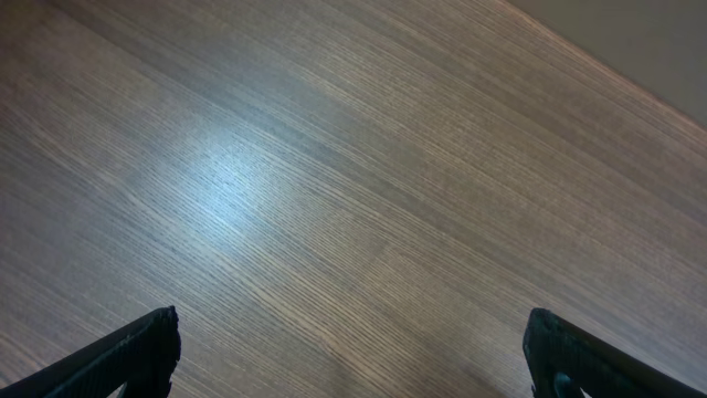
Need to know if the point at (565,40) is further from the camera than the point at (34,156). Reply YES or NO.
YES
Please tell me the depth of the point at (112,188) as seen from the camera. Report lengths in millimeters. Tell me briefly.
The depth is 297 millimetres.
Can you measure the point at (565,40) to the point at (112,188)? Report lengths in millimeters. Tell me briefly.
approx 460 millimetres
What's the depth of the point at (616,343) in this frame? Report lengths in millimeters. Tell me briefly.
Close to 307 millimetres.
What distance is the point at (494,191) from the camera at? Report lengths in millimeters. Tell me briefly.
329 millimetres or so.
